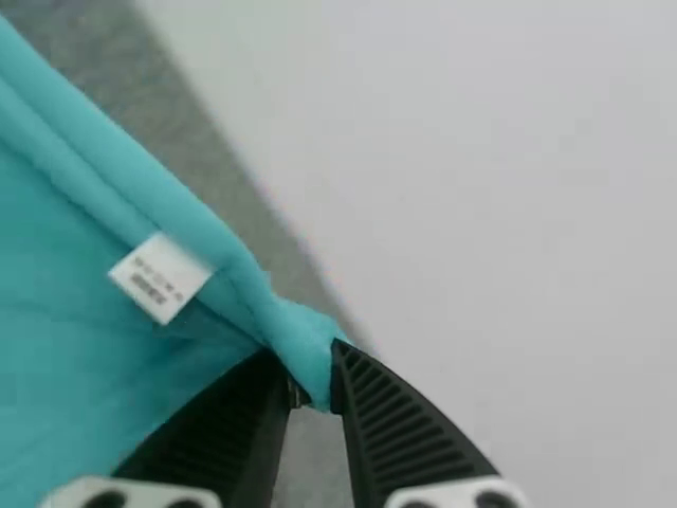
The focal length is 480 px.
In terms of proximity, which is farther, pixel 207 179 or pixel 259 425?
pixel 207 179

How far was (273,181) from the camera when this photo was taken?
0.332 metres

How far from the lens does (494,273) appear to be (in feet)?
1.021

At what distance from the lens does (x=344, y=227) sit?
33.6cm

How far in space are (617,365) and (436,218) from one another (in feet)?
0.490

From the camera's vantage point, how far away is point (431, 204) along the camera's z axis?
0.304 meters

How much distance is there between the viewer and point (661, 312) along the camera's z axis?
0.282 metres

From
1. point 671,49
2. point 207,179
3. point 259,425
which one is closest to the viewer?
point 259,425

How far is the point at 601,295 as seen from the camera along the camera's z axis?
0.291m

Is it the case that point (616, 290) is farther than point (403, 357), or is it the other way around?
point (403, 357)

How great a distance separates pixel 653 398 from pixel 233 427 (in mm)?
321

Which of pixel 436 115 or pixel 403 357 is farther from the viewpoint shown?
pixel 403 357

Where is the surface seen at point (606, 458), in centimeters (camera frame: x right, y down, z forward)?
(19.3, 14.7, 34.0)

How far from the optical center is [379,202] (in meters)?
0.317

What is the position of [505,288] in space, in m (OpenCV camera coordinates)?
(0.111, 0.025, 0.313)

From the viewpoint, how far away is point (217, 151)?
1.030ft

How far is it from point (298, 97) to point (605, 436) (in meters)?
0.309

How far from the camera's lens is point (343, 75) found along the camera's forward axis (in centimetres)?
28.4

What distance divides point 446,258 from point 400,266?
0.107 ft

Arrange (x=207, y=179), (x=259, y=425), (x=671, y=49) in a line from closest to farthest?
(x=259, y=425) < (x=671, y=49) < (x=207, y=179)

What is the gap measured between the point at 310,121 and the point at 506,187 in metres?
0.126

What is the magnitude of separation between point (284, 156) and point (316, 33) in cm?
7.9

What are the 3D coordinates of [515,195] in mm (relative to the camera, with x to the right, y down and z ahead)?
(106, -32, 282)
